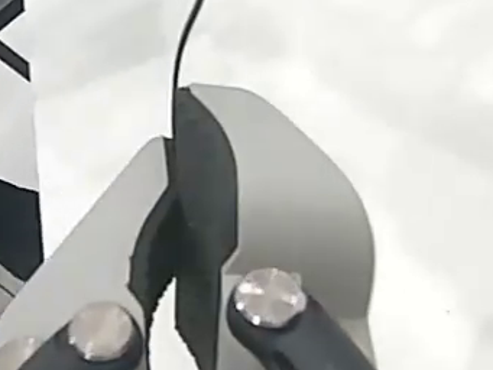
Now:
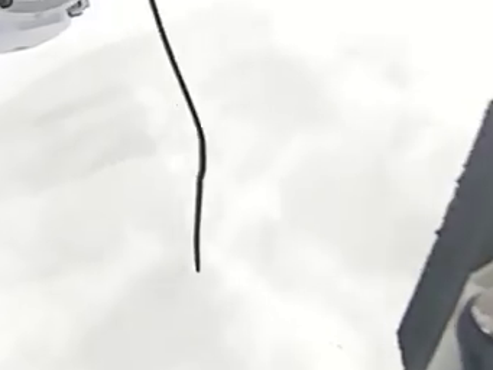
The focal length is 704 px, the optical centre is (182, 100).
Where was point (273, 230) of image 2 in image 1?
[376, 175]
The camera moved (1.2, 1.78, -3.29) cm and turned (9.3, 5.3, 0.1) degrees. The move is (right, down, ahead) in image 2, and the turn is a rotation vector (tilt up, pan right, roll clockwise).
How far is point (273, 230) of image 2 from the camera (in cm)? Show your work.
Match in image 1: (376, 175)
Lens distortion: small
Without the rotation = (376, 175) rotated by (-9.3, -5.3, -0.1) degrees = (312, 291)
Disparity in y = 291 - 230 = 61 px
Pixels from centre = 291 - 100 = 191 px
Depth = (focal length · move down - pixels from centre · move ahead) / disparity = (704 · 1.78 - 191 · (-3.29)) / 61 = (1253.12 - (-628.39)) / 61 = 1881.51 / 61 = 30.8 cm
